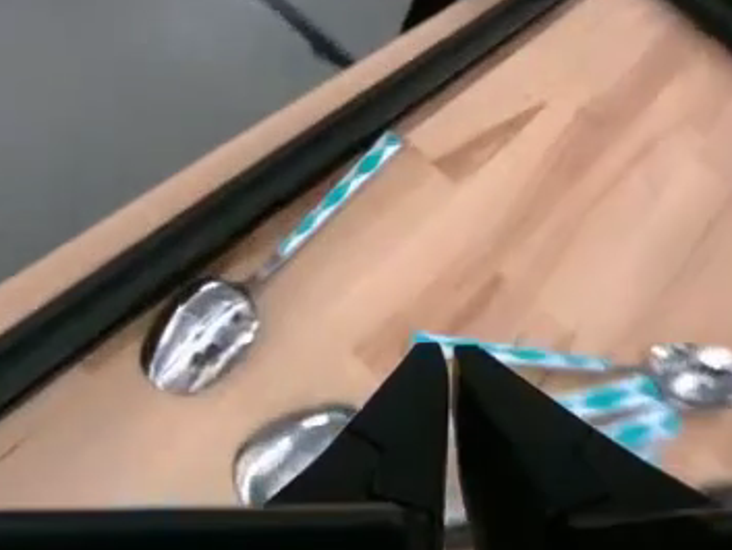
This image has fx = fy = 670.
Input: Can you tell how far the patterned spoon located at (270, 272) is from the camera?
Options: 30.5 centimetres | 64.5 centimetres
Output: 30.5 centimetres
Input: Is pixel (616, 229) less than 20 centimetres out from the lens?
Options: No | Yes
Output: No
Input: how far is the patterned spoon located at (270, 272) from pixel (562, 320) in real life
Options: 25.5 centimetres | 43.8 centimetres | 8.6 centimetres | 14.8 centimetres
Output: 14.8 centimetres
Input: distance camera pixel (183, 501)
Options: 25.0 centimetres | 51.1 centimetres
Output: 25.0 centimetres
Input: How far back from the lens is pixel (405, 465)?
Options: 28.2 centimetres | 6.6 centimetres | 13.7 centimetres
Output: 6.6 centimetres
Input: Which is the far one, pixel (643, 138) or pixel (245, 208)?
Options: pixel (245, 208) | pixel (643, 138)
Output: pixel (643, 138)
